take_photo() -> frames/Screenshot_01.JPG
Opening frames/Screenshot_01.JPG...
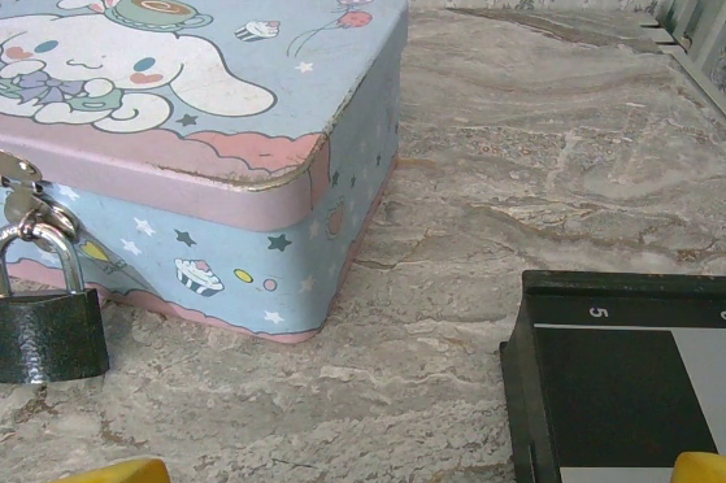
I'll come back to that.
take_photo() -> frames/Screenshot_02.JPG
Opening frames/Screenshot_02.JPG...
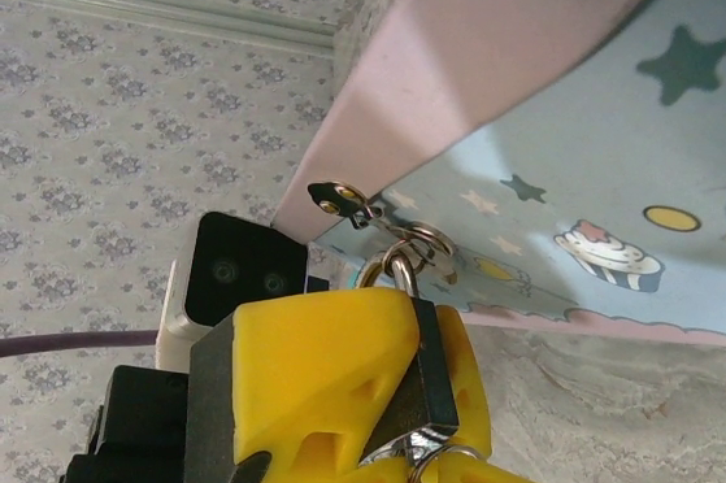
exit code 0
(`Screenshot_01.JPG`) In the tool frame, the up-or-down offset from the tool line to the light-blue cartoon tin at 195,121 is 5.4 cm up.
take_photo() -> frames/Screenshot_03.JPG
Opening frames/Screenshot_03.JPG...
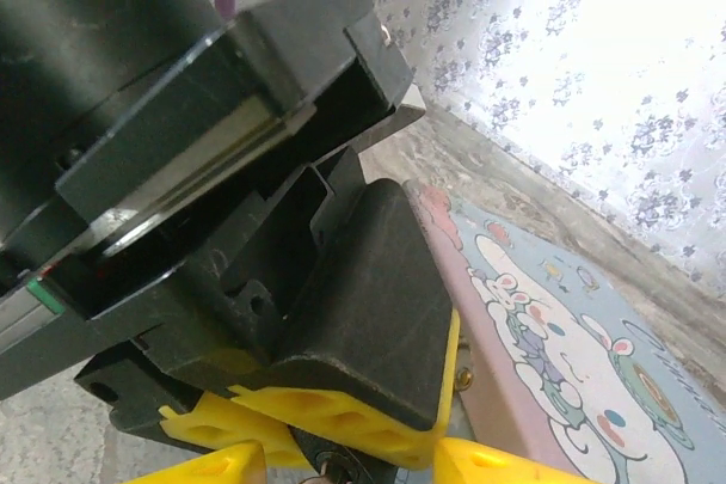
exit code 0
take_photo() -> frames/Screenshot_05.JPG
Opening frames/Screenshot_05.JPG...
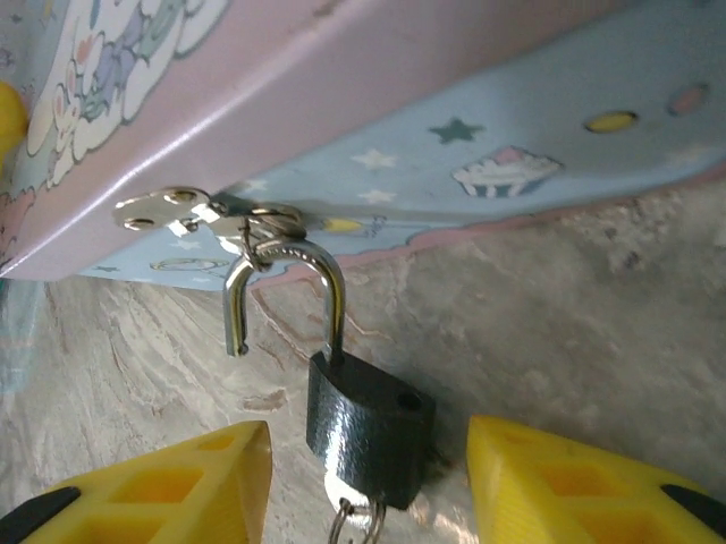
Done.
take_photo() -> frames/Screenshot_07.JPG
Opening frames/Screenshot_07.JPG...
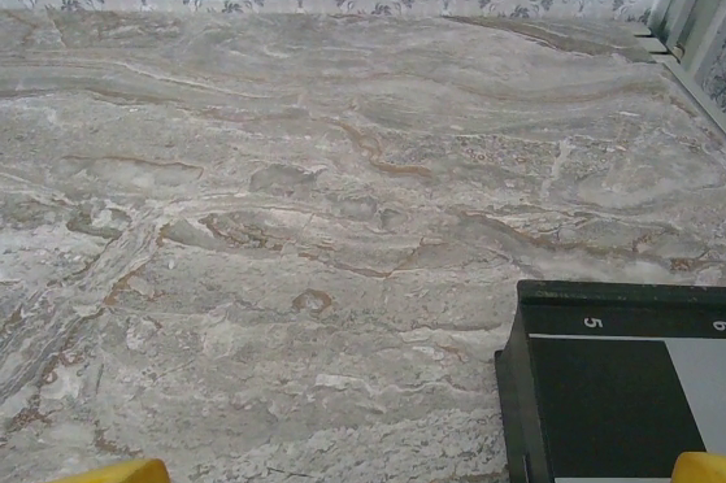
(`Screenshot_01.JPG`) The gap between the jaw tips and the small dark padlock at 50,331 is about 13.7 cm.
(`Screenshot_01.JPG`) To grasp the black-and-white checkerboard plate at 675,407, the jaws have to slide right.
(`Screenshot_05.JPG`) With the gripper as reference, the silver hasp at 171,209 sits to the left.
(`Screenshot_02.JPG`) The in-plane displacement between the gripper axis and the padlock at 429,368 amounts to 0.1 cm to the right and 1.9 cm up.
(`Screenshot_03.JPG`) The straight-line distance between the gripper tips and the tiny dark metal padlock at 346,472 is 0.8 cm.
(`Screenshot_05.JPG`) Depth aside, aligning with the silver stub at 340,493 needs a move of 0.7 cm to the left and 2.4 cm down.
